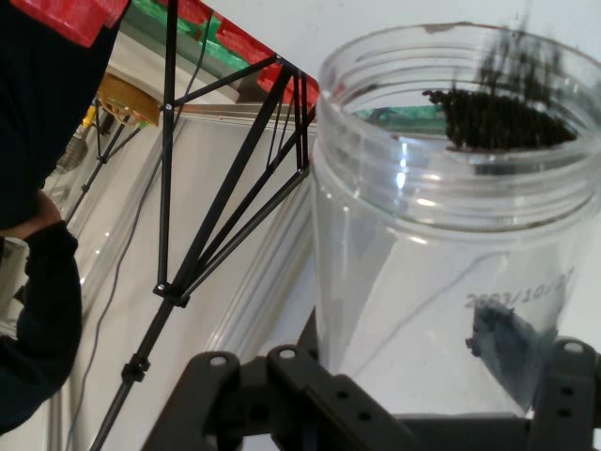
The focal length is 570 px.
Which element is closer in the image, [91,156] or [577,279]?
[577,279]

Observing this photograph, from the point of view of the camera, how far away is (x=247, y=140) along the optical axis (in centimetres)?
95.1

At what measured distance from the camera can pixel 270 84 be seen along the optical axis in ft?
4.033

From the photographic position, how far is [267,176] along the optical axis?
1.079 m

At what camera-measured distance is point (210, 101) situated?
4.863 ft

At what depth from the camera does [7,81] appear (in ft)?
2.952

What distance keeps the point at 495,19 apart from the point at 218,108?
66.25 inches

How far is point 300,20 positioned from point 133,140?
2982 millimetres

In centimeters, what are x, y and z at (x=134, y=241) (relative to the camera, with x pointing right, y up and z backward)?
(-74.9, -7.0, -257.5)

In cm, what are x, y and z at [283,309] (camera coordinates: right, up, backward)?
(-3.4, -16.7, -112.6)

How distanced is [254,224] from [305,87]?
0.251m

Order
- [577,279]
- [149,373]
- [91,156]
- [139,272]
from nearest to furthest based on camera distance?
[577,279] < [149,373] < [139,272] < [91,156]

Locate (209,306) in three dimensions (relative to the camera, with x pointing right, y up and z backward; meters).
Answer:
(-0.229, -0.206, -1.434)

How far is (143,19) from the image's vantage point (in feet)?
3.978

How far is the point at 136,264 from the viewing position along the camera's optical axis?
240.3 centimetres

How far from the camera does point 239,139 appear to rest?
6.375 ft

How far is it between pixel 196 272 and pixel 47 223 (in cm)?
32.6

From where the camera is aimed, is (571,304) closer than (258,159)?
Yes

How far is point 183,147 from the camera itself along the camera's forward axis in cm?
251.3

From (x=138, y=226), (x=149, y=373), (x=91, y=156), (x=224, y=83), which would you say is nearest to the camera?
(x=224, y=83)

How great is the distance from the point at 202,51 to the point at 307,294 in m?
0.556

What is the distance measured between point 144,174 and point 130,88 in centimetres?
94.9

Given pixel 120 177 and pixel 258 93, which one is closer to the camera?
pixel 258 93
